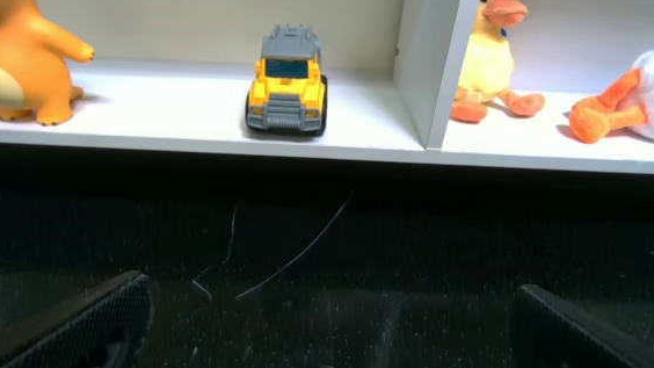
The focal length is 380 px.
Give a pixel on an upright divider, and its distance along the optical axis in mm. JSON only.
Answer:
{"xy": [429, 57], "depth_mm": 295}

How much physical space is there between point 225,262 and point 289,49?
0.17 meters

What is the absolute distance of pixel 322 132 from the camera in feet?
1.01

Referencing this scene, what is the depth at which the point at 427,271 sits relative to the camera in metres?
0.32

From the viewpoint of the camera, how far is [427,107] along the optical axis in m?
0.30

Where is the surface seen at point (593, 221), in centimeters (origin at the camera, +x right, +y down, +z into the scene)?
(26.8, 3.8, 38.8)

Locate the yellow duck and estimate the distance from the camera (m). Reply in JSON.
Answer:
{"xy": [487, 47], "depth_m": 0.344}

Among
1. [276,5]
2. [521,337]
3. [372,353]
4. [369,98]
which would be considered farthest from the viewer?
[276,5]

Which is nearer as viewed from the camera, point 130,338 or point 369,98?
point 130,338

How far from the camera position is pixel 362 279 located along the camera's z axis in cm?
30.2

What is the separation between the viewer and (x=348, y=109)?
353mm

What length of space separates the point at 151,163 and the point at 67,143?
0.14 m

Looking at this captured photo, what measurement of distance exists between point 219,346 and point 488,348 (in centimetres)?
18.0

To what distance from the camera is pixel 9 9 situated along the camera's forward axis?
25.0cm

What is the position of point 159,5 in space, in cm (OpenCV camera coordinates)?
(-18.8, -20.0, 41.2)

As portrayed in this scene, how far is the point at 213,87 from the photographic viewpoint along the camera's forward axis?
1.246 feet

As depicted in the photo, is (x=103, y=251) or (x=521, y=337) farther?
(x=103, y=251)

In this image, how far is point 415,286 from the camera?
0.30 metres

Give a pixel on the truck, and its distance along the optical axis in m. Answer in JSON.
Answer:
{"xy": [285, 81], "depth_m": 0.273}

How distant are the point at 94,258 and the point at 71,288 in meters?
0.03
